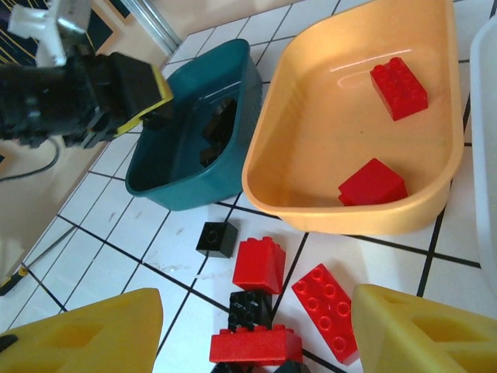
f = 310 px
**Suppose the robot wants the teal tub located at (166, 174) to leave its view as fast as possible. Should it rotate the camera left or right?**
right

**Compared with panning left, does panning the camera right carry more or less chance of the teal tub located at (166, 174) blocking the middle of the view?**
less

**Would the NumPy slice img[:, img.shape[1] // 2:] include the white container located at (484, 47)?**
yes

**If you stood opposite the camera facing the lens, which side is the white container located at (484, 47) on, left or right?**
left

